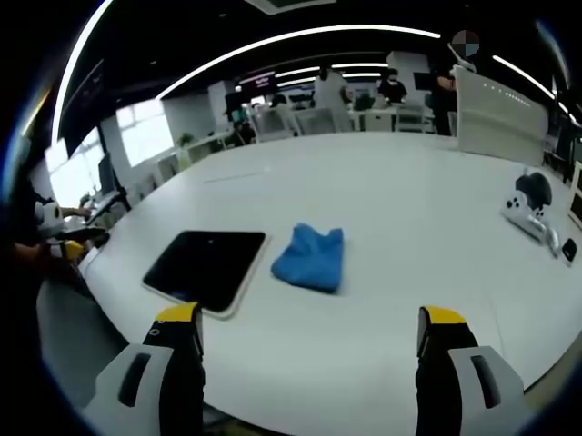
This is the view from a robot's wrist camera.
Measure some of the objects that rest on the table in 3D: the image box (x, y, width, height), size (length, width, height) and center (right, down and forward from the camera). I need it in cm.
blue cloth: [271, 223, 73, 70], [8.9, 8.4, 2.1], [3.0, 5.2, 24.5] cm

